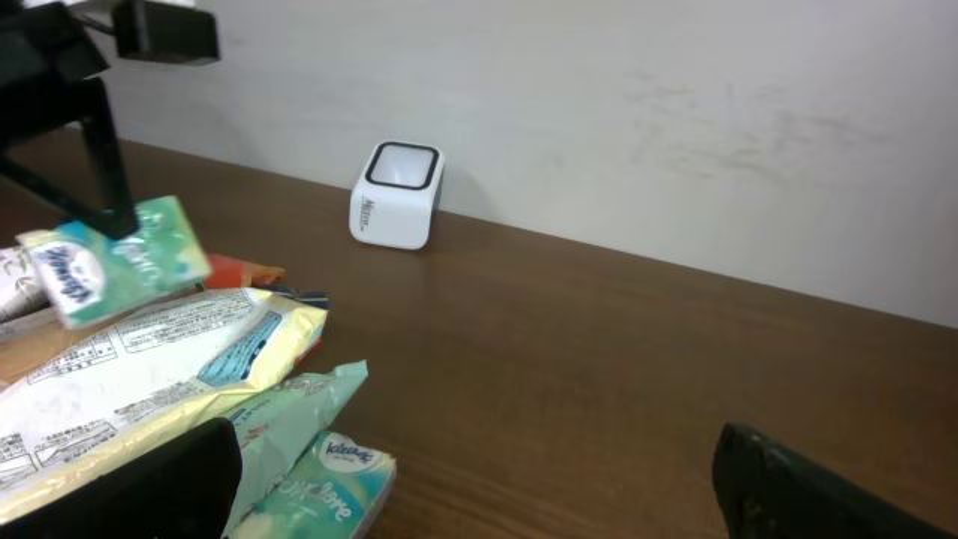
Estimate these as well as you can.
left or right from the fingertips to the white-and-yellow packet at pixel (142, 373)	left
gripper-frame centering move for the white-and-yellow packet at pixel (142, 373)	left 0.202m; down 0.108m
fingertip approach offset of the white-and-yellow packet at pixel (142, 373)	0.165m
